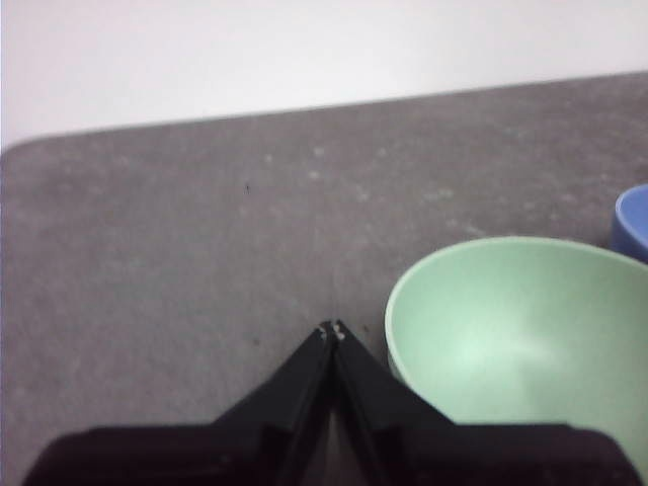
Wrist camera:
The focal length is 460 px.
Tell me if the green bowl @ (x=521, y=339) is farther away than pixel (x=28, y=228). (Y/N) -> N
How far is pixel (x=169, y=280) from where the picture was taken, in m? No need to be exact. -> I'd estimate 0.38 m.
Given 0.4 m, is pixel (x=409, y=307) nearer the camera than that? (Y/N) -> Y
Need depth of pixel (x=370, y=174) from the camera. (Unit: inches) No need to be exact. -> Pixel (x=370, y=174) sits about 21 in away.
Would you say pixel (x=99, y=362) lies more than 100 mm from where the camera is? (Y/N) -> Y
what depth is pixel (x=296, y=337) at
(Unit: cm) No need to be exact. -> Around 32 cm.
